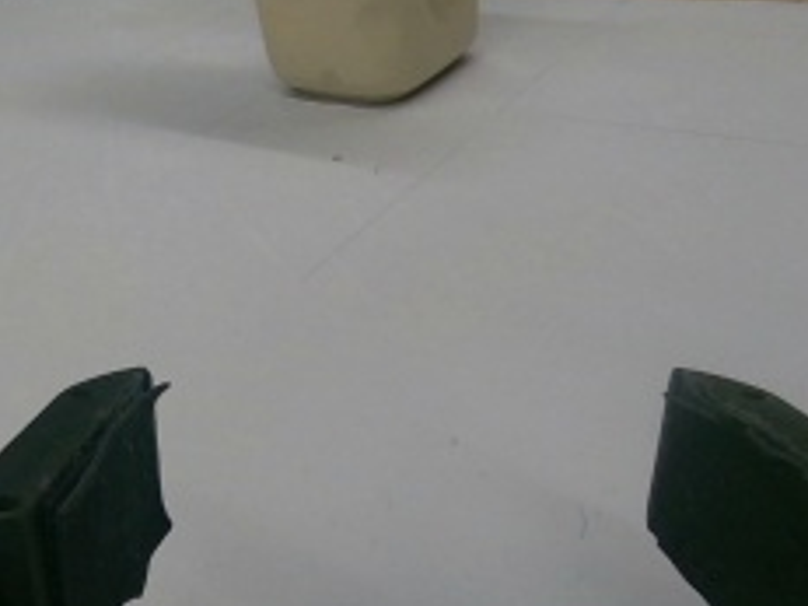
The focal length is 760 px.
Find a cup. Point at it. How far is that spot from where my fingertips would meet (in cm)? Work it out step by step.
Where the fingertips would meet: pixel (405, 443), depth ~ 11.2 cm
Cup: pixel (365, 33), depth ~ 30.5 cm
Ahead = object depth - fingertip depth = 30.5 - 11.2 = 19.3 cm
Right of the fingertips ~ -0.1 cm
Down from the fingertips ~ -15.4 cm
Straight-line distance = sqrt(ahead**2 + right**2 + down**2) = sqrt(19.3**2 + (-0.1)**2 + (-15.4)**2) = 24.7 cm
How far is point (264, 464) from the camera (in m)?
0.18
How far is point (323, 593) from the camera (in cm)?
15.3
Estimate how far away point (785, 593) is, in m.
0.08
